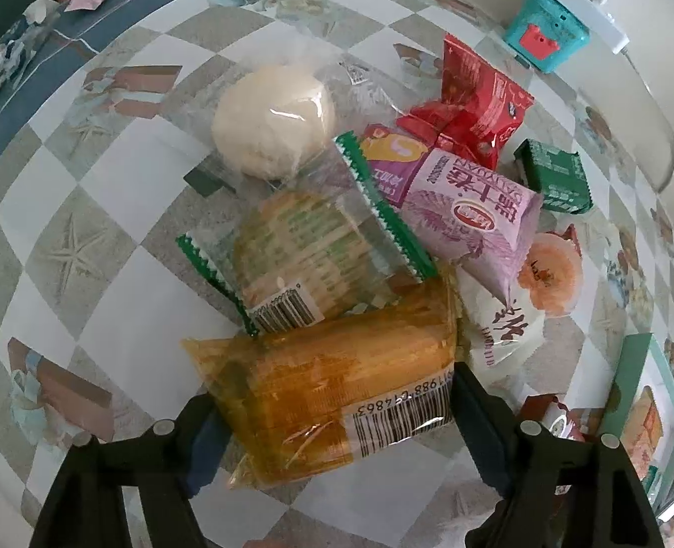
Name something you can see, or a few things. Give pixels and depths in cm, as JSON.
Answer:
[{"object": "orange snack pack", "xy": [336, 386], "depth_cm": 9.2}]

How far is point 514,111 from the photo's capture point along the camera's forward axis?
0.469 feet

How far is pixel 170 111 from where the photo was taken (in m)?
0.146

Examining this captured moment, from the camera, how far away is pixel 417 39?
0.199 meters

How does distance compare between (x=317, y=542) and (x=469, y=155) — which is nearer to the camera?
(x=317, y=542)

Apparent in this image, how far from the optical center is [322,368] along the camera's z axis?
9.2cm

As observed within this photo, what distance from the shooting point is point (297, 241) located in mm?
108

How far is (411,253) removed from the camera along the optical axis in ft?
0.376

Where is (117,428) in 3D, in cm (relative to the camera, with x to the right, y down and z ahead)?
(-10.9, 7.4, 10.7)

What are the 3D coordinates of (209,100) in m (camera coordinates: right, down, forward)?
(-0.076, -0.105, 0.151)

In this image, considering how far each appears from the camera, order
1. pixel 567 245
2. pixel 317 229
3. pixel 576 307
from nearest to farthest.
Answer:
1. pixel 317 229
2. pixel 567 245
3. pixel 576 307

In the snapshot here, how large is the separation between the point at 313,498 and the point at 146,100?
24.6 cm

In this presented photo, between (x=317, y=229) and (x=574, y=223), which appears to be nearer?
(x=317, y=229)

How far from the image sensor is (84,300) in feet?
0.382

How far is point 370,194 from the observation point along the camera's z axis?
10.9 cm

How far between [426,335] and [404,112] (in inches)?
5.67

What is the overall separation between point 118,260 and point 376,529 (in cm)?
19.3

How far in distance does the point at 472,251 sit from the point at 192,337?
125mm
